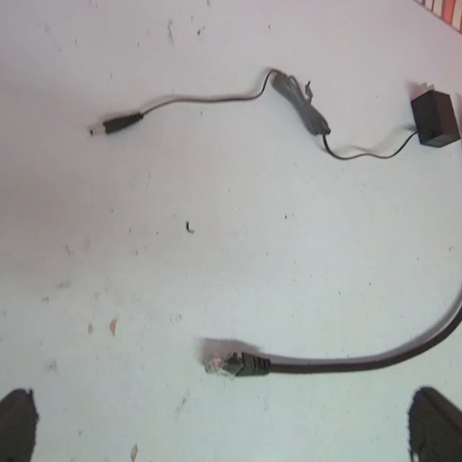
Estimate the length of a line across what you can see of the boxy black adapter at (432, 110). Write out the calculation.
Actual span: about 5.7 cm
Opposite edges: (427, 90), (442, 146)
Apparent span = sqrt((442 - 427)^2 + (146 - 90)^2) = 58 px
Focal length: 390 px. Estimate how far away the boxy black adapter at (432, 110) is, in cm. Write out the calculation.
Distance = focal length * actual span / apparent span = 390 * 5.7 / 58 = 38.3 cm
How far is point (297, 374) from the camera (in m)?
0.263
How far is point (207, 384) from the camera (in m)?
0.237
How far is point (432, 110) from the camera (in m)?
0.402
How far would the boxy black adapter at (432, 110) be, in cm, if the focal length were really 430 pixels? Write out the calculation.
Distance = focal length * actual span / apparent span = 430 * 5.7 / 58 = 42.3 cm
